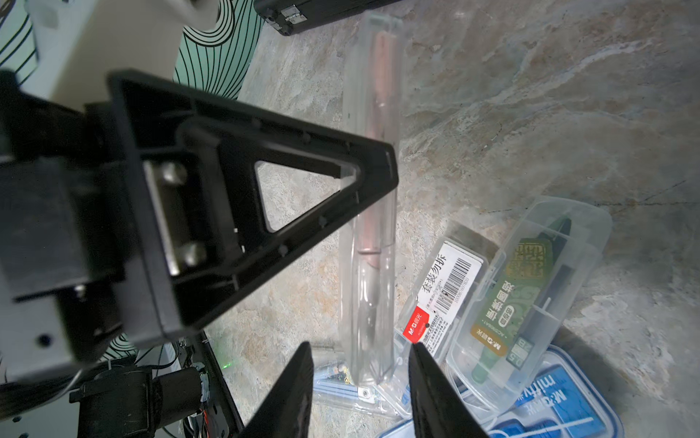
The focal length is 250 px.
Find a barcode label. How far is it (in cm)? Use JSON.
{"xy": [450, 292], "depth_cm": 18.4}
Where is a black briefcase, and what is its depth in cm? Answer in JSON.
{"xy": [290, 15], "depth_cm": 34.3}
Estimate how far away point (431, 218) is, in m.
0.219
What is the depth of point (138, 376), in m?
0.330
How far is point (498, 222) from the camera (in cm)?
18.9
